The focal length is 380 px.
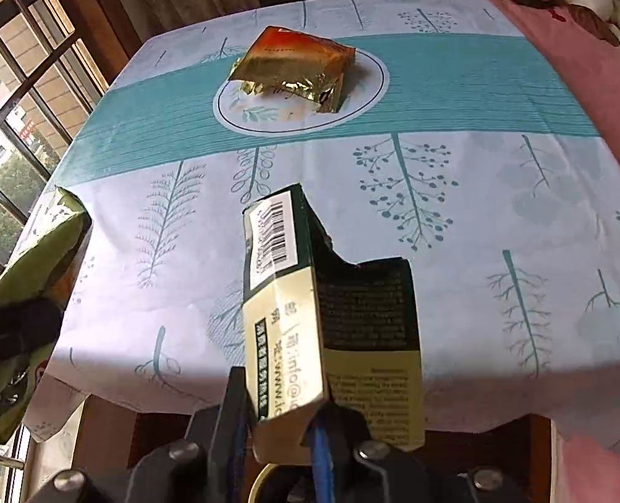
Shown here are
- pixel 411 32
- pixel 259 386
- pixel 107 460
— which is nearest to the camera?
pixel 259 386

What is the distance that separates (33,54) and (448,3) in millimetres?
834

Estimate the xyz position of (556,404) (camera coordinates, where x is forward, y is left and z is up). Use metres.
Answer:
(0.219, -0.185, -0.107)

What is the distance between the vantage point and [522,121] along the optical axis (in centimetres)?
31.5

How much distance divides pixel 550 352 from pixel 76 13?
1069 millimetres

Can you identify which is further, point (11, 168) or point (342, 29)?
point (11, 168)

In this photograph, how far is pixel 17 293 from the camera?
0.11m

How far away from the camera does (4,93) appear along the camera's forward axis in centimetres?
51.8

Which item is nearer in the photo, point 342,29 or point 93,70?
point 342,29

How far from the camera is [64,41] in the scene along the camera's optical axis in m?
0.65

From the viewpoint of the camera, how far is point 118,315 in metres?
0.27

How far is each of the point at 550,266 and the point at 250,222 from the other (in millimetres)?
213

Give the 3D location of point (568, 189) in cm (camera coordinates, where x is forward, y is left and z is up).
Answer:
(26.2, -21.9, 5.6)

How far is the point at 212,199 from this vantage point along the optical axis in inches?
12.61

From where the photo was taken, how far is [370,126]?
33.8cm

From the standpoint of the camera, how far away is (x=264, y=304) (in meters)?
0.12

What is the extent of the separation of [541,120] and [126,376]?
17.35 inches
